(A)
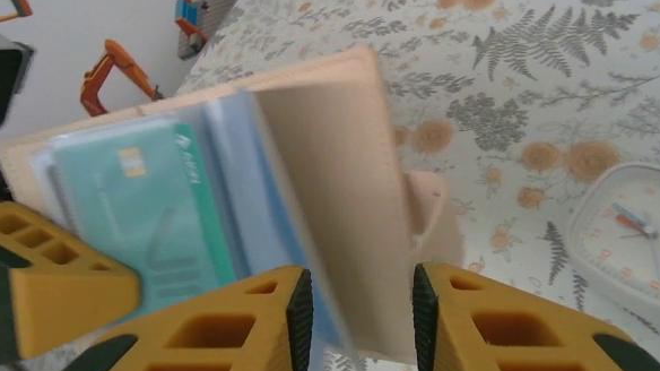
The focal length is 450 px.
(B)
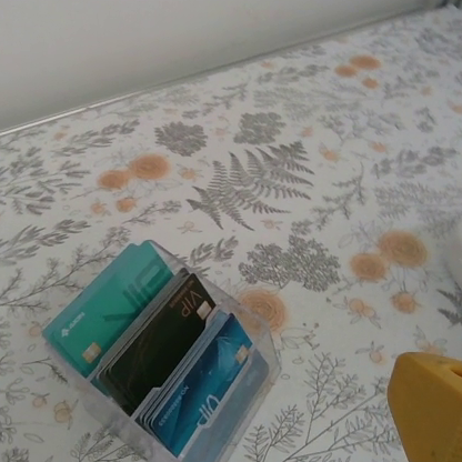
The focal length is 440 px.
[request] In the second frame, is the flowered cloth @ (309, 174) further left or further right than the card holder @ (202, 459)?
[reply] Right.
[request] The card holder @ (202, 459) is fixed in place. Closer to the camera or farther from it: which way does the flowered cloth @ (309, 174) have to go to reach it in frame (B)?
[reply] Closer.
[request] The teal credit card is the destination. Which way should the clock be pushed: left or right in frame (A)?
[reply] Left.
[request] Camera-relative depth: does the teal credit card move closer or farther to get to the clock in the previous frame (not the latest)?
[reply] Farther.
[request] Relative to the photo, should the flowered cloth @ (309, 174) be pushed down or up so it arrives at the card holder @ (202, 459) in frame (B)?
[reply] Down.
